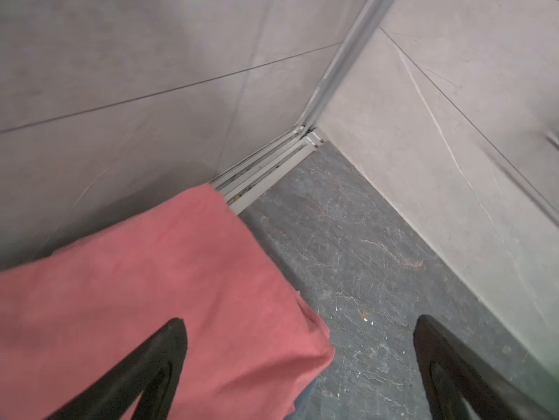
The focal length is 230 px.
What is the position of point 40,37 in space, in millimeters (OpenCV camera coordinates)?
(-118, -80, 125)

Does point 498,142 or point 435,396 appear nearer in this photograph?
point 435,396

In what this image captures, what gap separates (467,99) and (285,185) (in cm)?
35.9

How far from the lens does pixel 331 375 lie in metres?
0.33

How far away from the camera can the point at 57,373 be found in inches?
6.87

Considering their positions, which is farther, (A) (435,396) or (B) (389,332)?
(B) (389,332)

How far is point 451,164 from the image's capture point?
1.474 ft

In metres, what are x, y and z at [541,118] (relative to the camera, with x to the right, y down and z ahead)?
(0.426, -0.139, 0.336)

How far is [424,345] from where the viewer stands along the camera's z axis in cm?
8.3

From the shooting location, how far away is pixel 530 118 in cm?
34.4

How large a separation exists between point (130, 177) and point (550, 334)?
34.72 inches

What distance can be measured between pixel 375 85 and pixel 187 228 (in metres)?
0.45

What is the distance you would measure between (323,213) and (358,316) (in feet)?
0.59

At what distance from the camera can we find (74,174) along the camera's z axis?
0.675 ft

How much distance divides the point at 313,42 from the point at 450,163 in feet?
1.16

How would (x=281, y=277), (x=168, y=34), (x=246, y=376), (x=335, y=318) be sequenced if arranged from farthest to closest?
(x=335, y=318), (x=281, y=277), (x=246, y=376), (x=168, y=34)

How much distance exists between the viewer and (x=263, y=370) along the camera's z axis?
22.1 centimetres

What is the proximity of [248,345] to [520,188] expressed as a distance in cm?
53.6

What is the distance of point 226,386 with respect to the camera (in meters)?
0.21

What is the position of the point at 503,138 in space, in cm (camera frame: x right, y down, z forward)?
(40.2, -11.9, 37.8)

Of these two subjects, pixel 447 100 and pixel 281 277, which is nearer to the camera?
pixel 281 277

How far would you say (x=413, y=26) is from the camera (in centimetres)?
38.1

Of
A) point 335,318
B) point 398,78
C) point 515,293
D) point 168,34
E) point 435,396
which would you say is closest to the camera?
point 435,396
